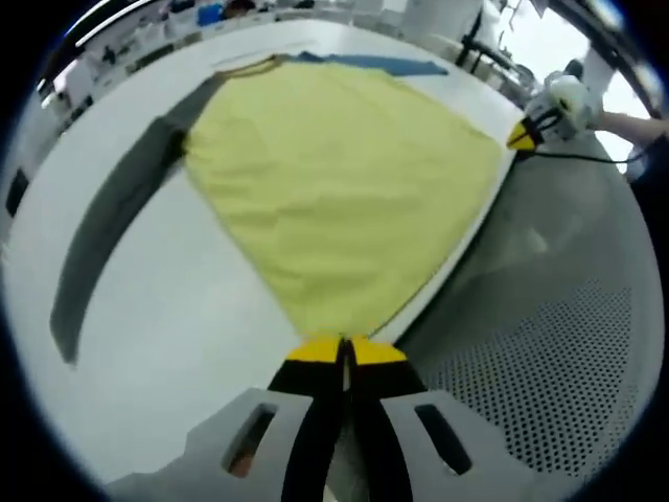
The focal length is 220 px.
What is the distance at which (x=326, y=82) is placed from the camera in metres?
0.266

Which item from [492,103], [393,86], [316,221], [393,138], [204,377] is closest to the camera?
[204,377]

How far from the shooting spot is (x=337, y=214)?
162 mm

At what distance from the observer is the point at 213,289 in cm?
12.6

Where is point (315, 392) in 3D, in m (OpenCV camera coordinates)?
(-0.010, 0.051, 0.064)

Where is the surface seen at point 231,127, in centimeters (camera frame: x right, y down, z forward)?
(-12.2, -12.7, 19.4)

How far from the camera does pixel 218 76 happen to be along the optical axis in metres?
0.252

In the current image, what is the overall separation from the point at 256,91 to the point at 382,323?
0.316 meters

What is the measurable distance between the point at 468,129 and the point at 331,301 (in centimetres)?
32.2

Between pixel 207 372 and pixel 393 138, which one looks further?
pixel 393 138

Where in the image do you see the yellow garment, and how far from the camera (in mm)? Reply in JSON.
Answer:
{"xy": [335, 178], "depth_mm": 178}

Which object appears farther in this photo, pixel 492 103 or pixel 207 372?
pixel 492 103

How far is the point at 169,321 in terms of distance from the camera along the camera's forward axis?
110 mm

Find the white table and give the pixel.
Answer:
[157,314]

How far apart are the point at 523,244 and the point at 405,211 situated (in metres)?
0.159

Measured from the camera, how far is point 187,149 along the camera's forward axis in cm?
17.2

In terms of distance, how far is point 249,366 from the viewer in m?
0.110

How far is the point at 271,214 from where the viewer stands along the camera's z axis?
154 millimetres

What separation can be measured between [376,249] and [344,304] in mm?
46
